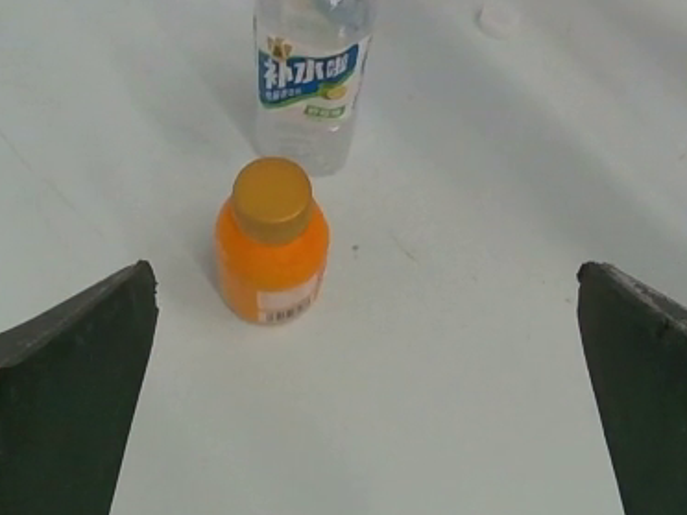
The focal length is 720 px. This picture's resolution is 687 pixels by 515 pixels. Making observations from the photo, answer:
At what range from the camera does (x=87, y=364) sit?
117 mm

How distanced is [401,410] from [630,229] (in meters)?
0.214

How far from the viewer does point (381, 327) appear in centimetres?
46.1

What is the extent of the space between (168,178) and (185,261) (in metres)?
0.063

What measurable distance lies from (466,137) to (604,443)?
0.753 ft

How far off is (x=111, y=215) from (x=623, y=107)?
15.40 inches

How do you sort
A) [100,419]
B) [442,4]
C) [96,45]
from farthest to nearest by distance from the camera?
[442,4] > [96,45] > [100,419]

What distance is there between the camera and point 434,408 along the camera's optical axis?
1.452 feet

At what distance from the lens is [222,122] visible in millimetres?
514

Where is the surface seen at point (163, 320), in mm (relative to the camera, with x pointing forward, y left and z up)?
(451, 110, -37)

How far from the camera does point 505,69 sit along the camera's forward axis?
1.834 feet

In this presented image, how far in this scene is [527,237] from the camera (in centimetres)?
49.7

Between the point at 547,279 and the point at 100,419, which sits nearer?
the point at 100,419

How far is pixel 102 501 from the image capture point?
12.6 centimetres

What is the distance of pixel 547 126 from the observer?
538 millimetres

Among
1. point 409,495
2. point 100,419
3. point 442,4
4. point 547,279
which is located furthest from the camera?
point 442,4

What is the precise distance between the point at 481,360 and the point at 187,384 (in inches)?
7.06

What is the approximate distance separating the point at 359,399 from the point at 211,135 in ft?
0.691

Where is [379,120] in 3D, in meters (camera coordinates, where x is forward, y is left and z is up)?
(0.527, -0.027, 0.101)

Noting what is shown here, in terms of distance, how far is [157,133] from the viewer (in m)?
0.506

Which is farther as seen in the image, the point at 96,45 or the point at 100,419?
the point at 96,45

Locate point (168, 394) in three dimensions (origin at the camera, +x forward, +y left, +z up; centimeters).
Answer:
(43.2, 10.1, -7.8)

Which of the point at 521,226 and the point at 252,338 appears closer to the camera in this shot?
the point at 252,338
